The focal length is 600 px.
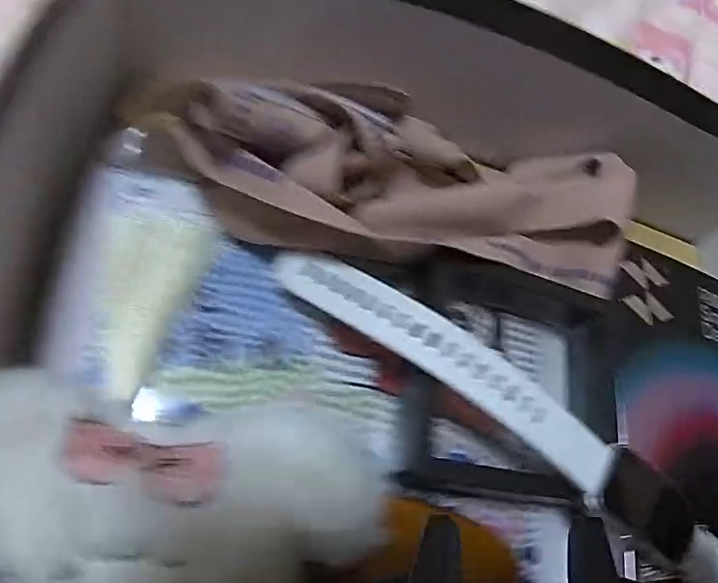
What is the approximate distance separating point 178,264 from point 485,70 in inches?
4.59

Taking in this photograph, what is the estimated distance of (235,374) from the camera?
0.520 feet

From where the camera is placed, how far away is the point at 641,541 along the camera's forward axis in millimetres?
147

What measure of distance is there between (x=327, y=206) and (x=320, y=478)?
0.232ft

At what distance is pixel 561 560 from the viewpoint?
0.161m

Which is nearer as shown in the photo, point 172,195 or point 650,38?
point 172,195

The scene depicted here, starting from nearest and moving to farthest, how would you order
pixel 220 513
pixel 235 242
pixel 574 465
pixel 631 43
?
pixel 220 513 < pixel 574 465 < pixel 235 242 < pixel 631 43

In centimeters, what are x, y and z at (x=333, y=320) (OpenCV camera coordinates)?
(-0.7, 0.8, 17.2)

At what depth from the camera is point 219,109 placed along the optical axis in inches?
5.56

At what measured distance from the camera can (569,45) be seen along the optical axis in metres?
0.178

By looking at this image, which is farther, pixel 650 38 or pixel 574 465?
pixel 650 38

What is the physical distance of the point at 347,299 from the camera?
0.160m

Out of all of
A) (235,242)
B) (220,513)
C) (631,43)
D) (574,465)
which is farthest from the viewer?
(631,43)

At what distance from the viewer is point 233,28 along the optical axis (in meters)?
0.181

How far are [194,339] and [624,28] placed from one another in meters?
0.327

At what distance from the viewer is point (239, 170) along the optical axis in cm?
15.1

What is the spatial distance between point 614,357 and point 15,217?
0.592ft

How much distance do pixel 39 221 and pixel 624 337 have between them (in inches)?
7.24

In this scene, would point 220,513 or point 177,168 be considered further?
point 177,168

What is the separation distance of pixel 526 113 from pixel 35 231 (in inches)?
6.59

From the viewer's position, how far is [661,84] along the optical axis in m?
0.185

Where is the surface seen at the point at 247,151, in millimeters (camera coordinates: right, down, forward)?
(-29, -36, 149)

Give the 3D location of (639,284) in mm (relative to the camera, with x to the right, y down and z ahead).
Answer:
(99, -5, 197)
